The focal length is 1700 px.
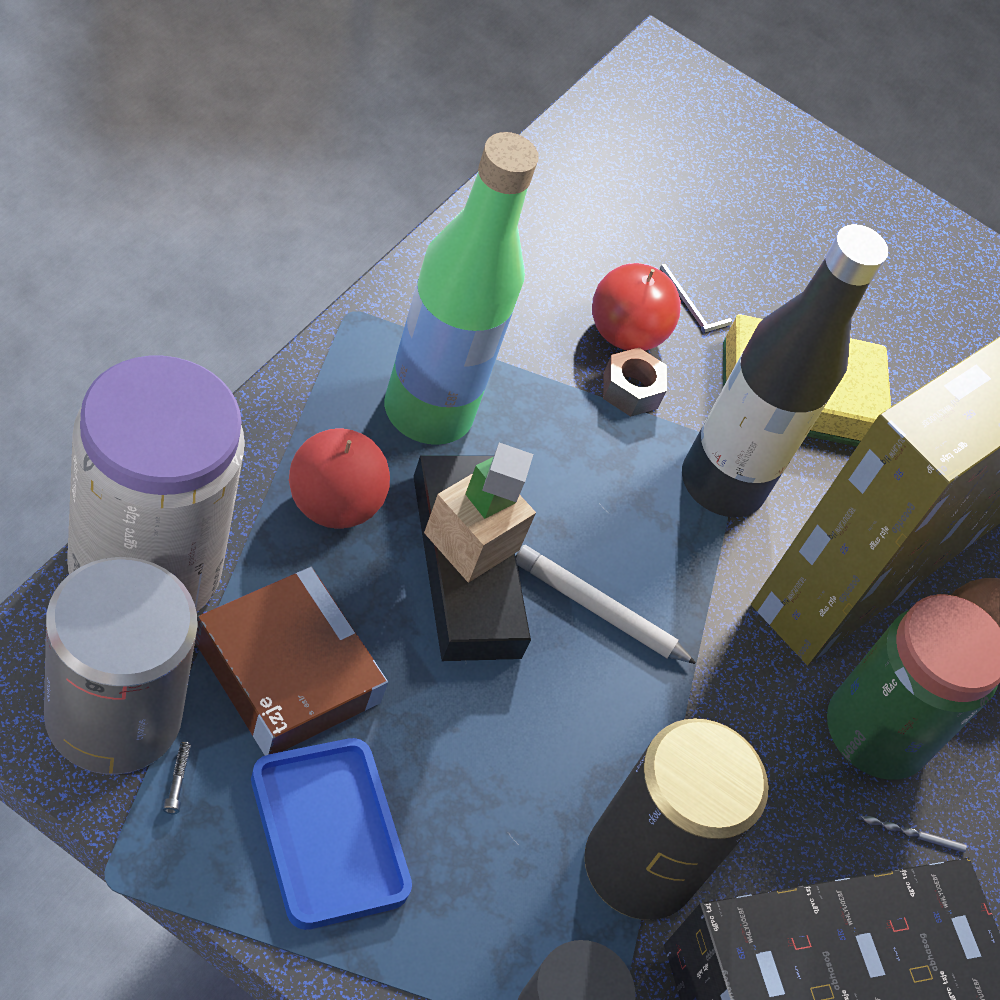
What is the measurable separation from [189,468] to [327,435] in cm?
16.2

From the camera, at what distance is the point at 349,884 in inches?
35.77

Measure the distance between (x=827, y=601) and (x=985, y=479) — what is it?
118 millimetres

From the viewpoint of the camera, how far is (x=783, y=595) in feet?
3.438

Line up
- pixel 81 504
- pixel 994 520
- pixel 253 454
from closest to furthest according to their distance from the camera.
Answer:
pixel 81 504, pixel 253 454, pixel 994 520

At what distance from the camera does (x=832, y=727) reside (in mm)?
1027

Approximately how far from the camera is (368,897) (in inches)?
35.70

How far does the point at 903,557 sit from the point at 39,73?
4.758ft

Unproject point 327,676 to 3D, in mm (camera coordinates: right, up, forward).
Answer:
(-96, -98, 948)

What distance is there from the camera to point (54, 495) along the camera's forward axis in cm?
174.0

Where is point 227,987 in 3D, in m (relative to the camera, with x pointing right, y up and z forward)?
(-0.240, -0.430, 1.499)

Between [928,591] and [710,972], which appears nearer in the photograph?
[710,972]

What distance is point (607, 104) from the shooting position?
1.316 m

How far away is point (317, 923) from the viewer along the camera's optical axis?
888 mm

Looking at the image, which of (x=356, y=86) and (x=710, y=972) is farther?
(x=356, y=86)

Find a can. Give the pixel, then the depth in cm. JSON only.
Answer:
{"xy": [675, 818], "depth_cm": 84.3}

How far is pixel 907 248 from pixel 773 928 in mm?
612

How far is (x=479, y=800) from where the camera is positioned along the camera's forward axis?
95.7 centimetres

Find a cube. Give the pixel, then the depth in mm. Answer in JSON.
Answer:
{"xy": [507, 472], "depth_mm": 944}
